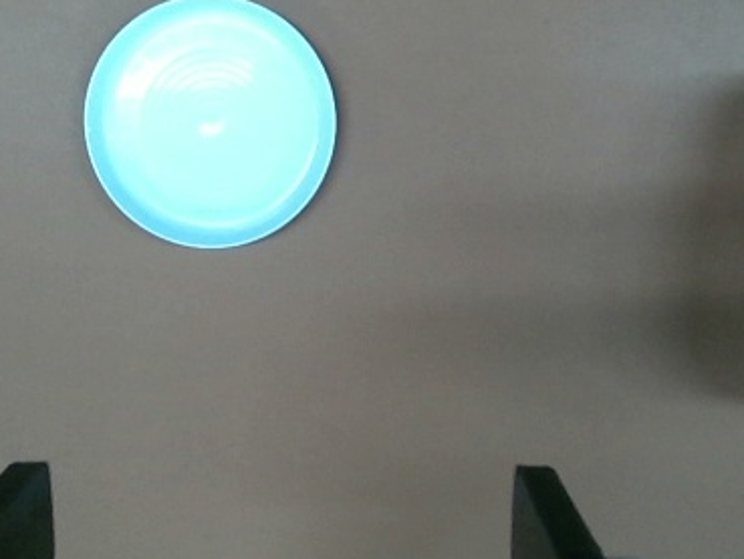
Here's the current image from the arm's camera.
If you want to line up with the blue plate located at x=210, y=120, is it a left or a right move?
Answer:
left
Does the TCP fall short of the blue plate located at x=210, y=120 after 40 inches along its heading?
Answer:
no
From the hand camera, give the blue plate located at x=210, y=120's vertical offset from the gripper centerline. [inches]
Answer:
up by 3.8
